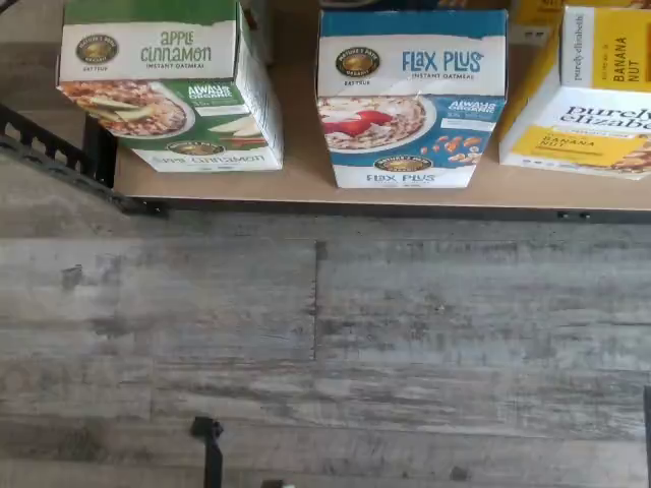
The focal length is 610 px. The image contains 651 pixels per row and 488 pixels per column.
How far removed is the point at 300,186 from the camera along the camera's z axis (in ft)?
1.995

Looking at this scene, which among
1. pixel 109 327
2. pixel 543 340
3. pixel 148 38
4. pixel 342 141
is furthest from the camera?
pixel 109 327

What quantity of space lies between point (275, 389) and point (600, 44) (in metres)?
0.454

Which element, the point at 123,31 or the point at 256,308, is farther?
the point at 256,308

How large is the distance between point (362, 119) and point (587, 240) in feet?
1.111

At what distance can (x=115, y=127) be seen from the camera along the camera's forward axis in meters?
0.488

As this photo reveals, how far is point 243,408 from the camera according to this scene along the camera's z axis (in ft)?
2.187

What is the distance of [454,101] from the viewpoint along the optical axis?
0.402 m

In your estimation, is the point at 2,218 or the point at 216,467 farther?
the point at 2,218

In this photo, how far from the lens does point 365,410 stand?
653mm

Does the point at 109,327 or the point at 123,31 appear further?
the point at 109,327

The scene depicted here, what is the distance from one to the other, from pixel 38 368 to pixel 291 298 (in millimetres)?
297

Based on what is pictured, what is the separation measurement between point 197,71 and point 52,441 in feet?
1.572

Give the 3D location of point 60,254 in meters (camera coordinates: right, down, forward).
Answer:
(-0.313, 0.000, 0.707)

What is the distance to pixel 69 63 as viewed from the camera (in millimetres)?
424

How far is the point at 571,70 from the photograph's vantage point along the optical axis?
0.401 m

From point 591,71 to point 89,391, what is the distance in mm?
589

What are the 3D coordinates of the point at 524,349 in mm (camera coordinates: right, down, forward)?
(199, 99, 645)

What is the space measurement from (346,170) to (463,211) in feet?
0.498

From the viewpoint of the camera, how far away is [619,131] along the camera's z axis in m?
0.458

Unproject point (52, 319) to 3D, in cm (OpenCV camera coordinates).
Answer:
(-31.9, 7.3, 69.9)

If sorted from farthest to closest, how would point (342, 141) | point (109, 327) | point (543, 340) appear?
1. point (109, 327)
2. point (543, 340)
3. point (342, 141)

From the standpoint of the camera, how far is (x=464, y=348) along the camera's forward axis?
651 mm
